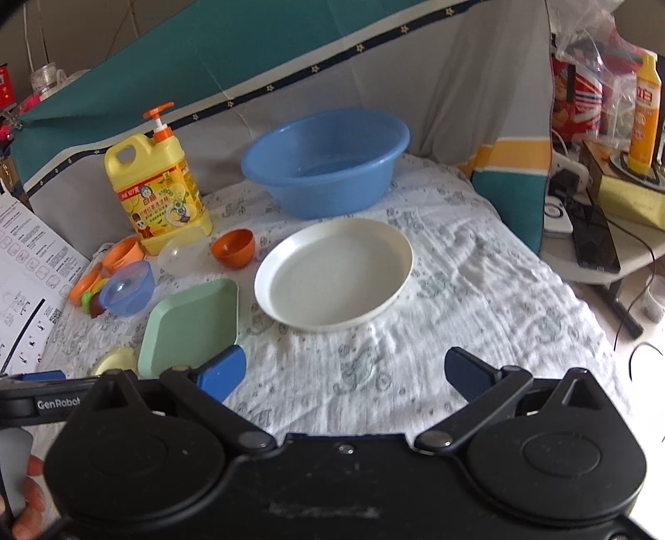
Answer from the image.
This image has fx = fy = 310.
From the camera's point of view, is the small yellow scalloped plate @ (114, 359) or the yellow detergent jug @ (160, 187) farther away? The yellow detergent jug.
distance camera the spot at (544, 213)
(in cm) 39.1 centimeters.
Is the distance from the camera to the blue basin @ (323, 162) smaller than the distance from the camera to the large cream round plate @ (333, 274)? No.
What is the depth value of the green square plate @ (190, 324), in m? 0.358 meters.
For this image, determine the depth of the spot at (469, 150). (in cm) 54.5 centimeters.
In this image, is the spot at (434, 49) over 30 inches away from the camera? No.
